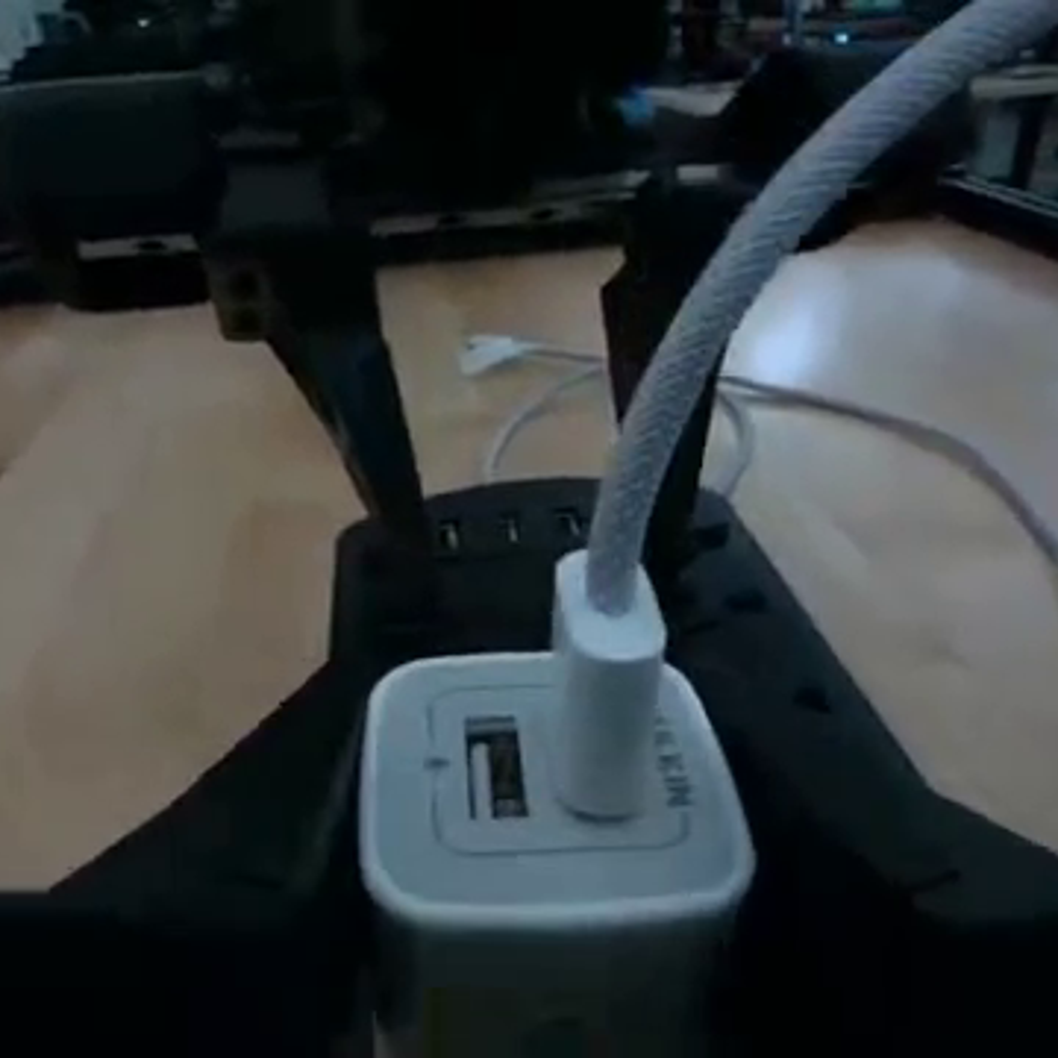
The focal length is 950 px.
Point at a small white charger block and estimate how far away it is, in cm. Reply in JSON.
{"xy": [556, 912], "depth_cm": 7.0}
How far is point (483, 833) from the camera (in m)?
0.075
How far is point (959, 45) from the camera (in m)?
0.071
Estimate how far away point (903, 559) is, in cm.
25.2
